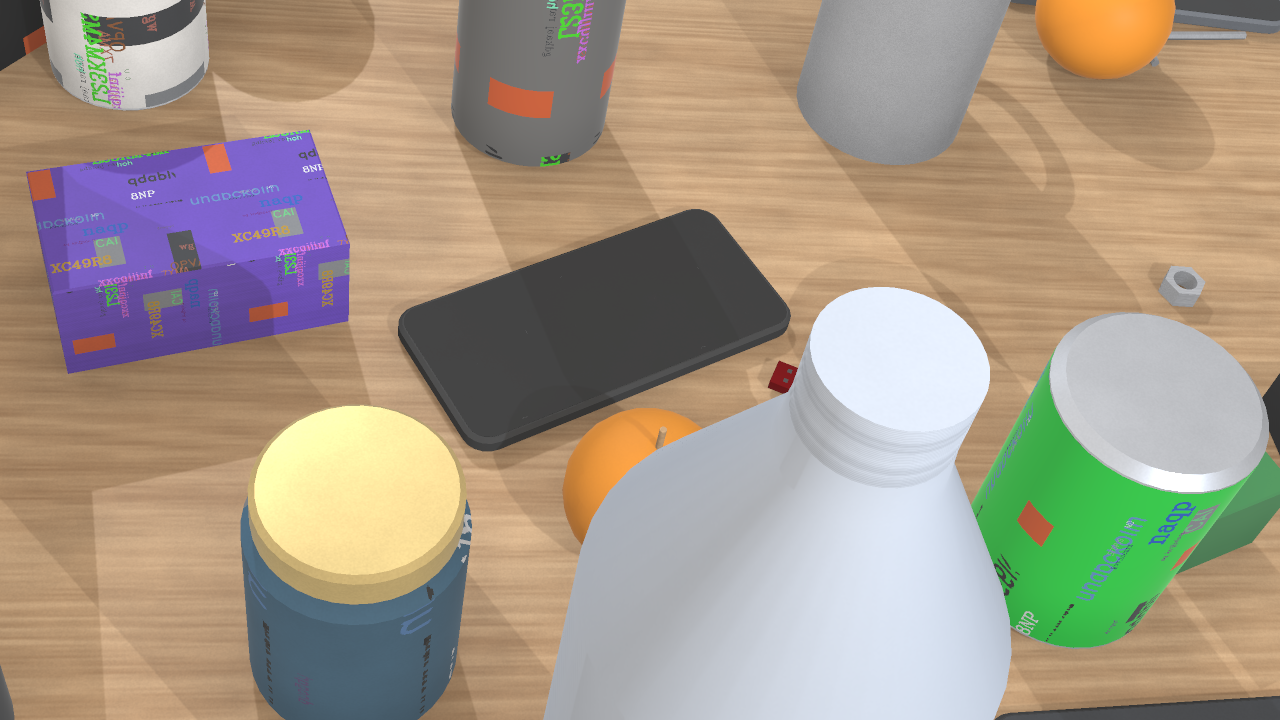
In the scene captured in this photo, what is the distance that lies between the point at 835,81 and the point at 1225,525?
0.836 ft

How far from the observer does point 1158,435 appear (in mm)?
535

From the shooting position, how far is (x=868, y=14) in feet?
2.306

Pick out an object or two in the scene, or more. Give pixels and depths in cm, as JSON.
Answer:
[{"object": "box", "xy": [190, 248], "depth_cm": 60.7}, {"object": "phone", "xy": [590, 327], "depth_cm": 66.2}]

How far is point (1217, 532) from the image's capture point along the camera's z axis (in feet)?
2.036

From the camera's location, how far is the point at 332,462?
1.619ft

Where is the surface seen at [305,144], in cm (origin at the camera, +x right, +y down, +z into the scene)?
(-12.9, -8.3, 64.8)

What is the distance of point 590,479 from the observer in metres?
0.572

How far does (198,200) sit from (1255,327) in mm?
446

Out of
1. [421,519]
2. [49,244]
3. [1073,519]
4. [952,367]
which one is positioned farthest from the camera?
[49,244]

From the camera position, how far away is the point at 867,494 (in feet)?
0.906

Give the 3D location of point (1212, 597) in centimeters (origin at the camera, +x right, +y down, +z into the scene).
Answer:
(21.7, 9.0, 63.5)

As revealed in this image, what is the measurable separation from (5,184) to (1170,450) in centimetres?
45.9

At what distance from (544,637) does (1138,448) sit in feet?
0.688

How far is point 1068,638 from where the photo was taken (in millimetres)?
601

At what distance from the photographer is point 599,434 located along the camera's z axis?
1.907 feet

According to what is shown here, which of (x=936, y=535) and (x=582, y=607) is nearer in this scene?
(x=936, y=535)

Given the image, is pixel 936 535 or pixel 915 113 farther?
pixel 915 113
